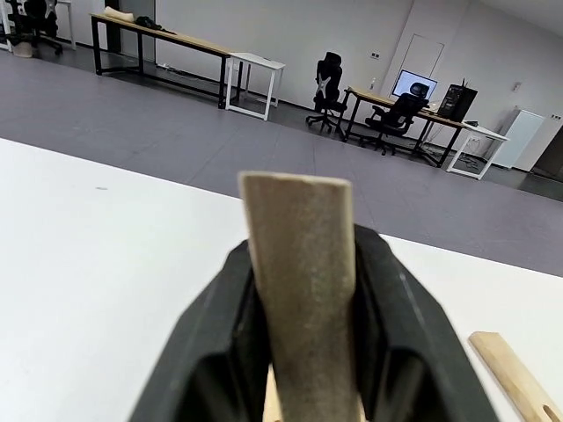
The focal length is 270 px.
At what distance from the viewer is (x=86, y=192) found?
1.311 ft

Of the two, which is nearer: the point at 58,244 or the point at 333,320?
the point at 333,320

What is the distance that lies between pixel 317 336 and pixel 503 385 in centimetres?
37.4

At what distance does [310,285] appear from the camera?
0.061 meters

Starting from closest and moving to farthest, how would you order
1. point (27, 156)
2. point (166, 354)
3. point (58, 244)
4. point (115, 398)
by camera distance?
point (166, 354) → point (115, 398) → point (58, 244) → point (27, 156)

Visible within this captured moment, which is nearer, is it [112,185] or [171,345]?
[171,345]

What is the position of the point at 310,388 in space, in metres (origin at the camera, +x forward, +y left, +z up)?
(0.070, -0.003, -0.043)

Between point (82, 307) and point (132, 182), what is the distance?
25.4 cm

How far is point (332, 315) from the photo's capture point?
0.063 m

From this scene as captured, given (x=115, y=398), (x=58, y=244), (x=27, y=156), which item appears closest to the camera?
(x=115, y=398)

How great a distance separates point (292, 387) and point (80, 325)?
0.878 ft

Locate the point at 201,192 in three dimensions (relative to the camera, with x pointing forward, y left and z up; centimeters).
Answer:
(48.0, 17.3, 5.9)

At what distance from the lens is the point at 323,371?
6.7 cm

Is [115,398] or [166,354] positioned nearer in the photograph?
[166,354]

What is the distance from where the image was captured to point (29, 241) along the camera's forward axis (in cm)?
30.5

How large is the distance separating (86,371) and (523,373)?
461 mm

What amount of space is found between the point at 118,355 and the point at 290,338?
0.242 metres

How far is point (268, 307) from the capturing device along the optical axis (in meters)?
0.063

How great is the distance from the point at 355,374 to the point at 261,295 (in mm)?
31

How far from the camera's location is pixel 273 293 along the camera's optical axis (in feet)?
0.203

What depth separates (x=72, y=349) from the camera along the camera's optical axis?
0.226m

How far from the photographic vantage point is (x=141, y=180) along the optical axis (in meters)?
0.461

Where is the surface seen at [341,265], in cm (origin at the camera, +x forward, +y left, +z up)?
(6.0, -1.0, -0.9)
